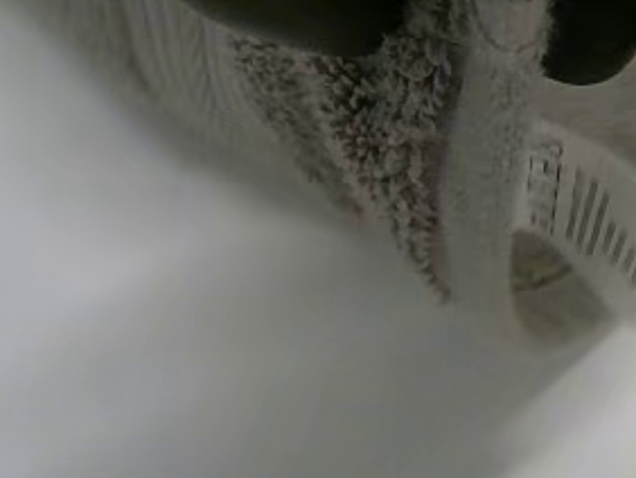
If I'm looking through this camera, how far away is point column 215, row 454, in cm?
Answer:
27.3 centimeters
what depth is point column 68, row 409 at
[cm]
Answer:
26.9 centimeters
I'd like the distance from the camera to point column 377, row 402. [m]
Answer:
0.285 meters
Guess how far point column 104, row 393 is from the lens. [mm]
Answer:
271 millimeters
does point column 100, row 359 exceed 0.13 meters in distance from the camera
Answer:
yes
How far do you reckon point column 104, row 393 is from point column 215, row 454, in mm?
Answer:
36 millimeters
